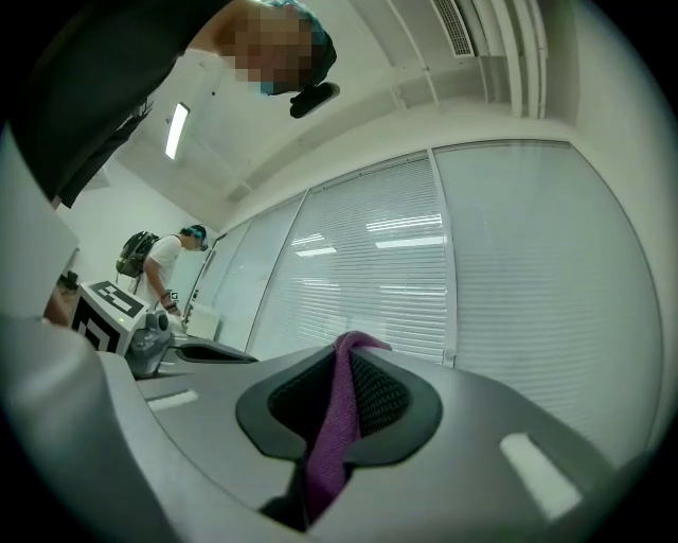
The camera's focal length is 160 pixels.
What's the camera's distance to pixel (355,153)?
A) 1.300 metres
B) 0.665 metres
A) 1.300 metres

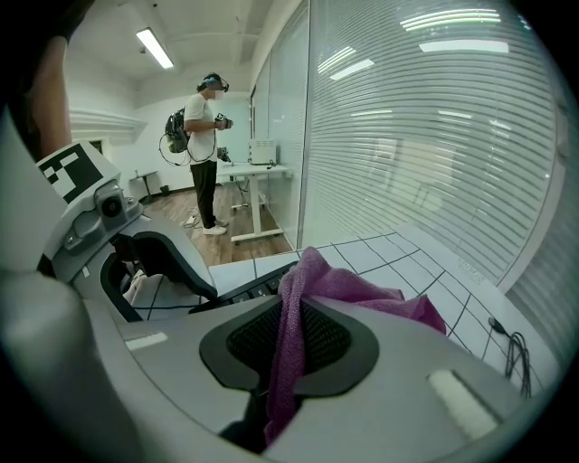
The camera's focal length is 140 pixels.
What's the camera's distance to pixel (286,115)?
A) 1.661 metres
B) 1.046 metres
B) 1.046 metres

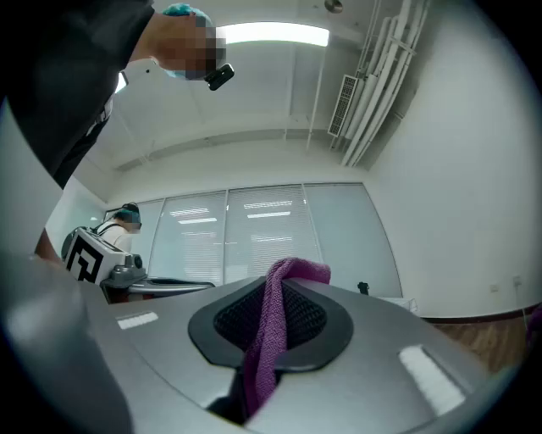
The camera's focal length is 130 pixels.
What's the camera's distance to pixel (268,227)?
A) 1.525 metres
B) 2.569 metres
A) 1.525 metres

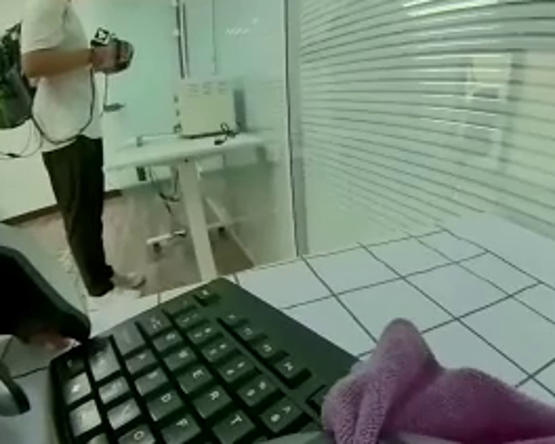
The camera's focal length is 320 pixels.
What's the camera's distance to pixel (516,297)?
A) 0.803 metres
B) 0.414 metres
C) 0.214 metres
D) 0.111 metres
C) 0.214 metres

